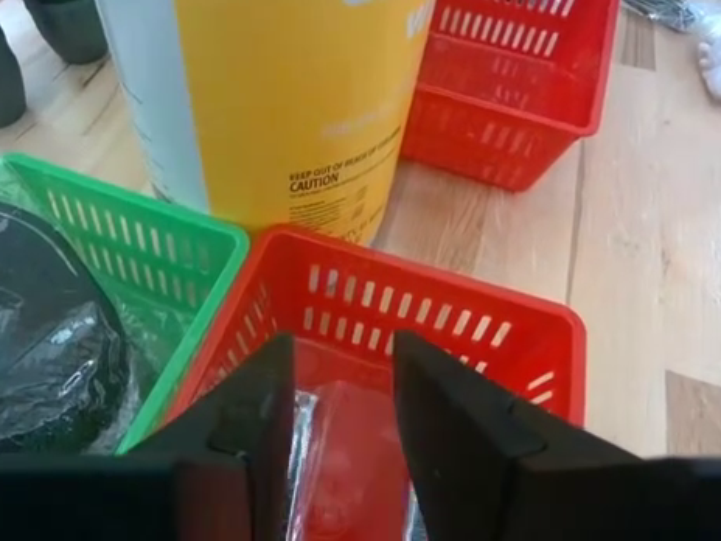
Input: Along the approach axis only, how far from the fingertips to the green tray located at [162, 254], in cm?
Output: about 9.9 cm
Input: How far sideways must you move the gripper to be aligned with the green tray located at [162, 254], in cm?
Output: 6.9 cm left
